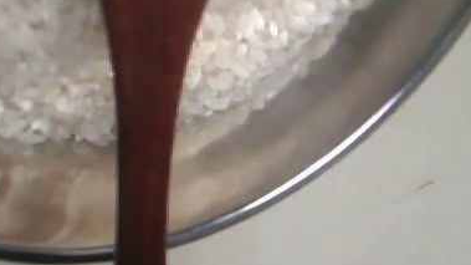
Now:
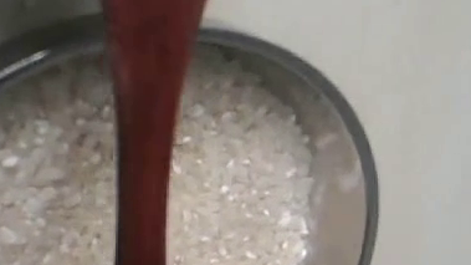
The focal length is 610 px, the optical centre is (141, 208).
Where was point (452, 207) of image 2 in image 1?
out of view
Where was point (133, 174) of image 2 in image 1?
moved
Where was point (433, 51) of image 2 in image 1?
out of view
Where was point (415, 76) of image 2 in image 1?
out of view
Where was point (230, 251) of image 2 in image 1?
out of view
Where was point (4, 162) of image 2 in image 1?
out of view
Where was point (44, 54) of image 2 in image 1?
out of view
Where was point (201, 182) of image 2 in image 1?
out of view
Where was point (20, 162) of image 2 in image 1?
out of view
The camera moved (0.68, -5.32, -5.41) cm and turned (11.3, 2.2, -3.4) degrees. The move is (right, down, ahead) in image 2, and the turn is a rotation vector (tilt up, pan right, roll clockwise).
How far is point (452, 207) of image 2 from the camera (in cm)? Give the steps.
Same point in image 1: out of view, so can't triangulate
Estimated depth ≈ 28.1 cm
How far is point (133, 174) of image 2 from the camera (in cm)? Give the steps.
Same point in image 1: it moved, so can't triangulate
Estimated depth ≈ 9.3 cm
